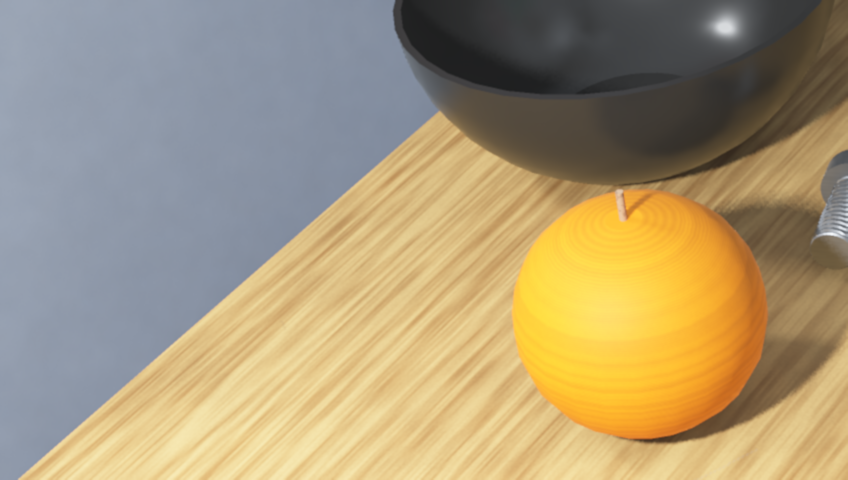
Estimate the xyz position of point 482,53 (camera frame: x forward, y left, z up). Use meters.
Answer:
(0.874, -0.023, 0.073)

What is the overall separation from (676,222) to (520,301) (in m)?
0.05

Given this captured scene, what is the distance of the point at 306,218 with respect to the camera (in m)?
1.39

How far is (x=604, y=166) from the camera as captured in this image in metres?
0.78

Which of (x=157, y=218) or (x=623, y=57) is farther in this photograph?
(x=157, y=218)

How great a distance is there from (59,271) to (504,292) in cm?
50.1

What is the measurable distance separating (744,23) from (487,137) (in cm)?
13.5

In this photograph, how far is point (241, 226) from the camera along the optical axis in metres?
1.34

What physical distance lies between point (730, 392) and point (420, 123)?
79.5cm

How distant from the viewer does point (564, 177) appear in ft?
2.64

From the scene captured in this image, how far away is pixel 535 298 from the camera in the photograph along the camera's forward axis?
68.2 centimetres

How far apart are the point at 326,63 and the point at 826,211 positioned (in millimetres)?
651

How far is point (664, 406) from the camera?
67.4 centimetres

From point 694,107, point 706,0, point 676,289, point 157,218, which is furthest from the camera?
point 157,218

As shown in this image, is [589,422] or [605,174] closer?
[589,422]

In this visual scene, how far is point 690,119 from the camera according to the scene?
0.77m

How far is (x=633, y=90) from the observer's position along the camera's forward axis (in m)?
0.75

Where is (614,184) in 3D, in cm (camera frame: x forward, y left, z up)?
(81.3, -6.9, 2.0)

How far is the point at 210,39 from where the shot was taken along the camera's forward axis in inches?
50.58

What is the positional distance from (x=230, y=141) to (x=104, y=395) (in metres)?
0.17

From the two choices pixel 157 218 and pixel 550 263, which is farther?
pixel 157 218

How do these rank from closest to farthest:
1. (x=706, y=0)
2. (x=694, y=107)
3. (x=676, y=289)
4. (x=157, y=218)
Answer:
(x=676, y=289), (x=694, y=107), (x=706, y=0), (x=157, y=218)

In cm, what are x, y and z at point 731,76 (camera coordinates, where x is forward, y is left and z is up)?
(75.8, -10.4, 5.5)
